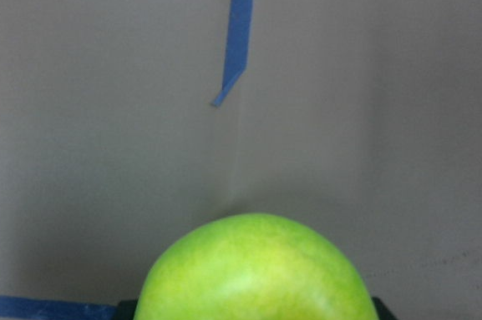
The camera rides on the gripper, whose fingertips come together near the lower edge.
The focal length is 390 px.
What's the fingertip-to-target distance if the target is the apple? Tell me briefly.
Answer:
4.4 centimetres away.
